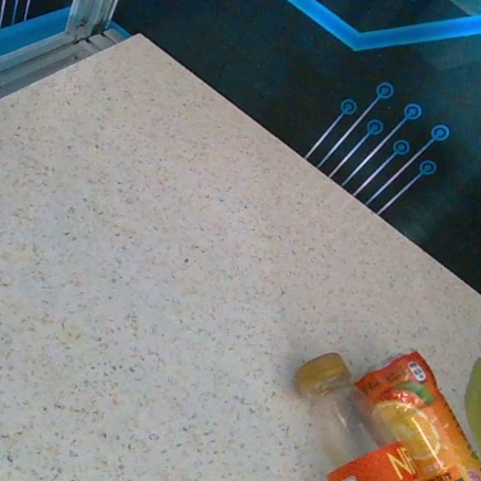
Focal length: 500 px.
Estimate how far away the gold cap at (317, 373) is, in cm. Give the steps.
True size ≈ 3.8 cm
Opposite edges: (297, 381), (345, 363)
Size in pixels = √((345 - 297)² + (381 - 363)²) = 51 px
Depth = focal length · true size / size in pixels = 500 · 3.8 / 51 = 37.3 cm
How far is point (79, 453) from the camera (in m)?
0.294
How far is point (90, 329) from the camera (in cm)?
34.6
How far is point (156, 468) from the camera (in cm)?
30.9
